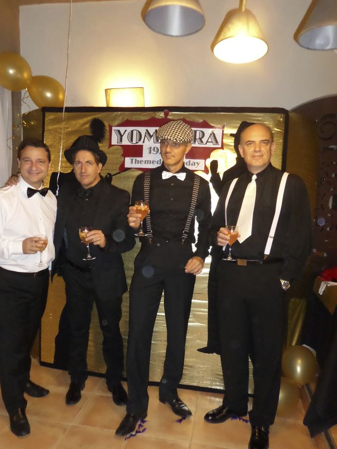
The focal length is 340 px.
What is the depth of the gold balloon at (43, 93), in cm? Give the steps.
Endpoints: (27, 91), (64, 91)
Real size ≈ 34.3 cm
Size in pixels = 64 − 27 = 37 px
Distance = focal length × real size ÷ size in pixels = 340 × 34.3 ÷ 37 = 315.2 cm
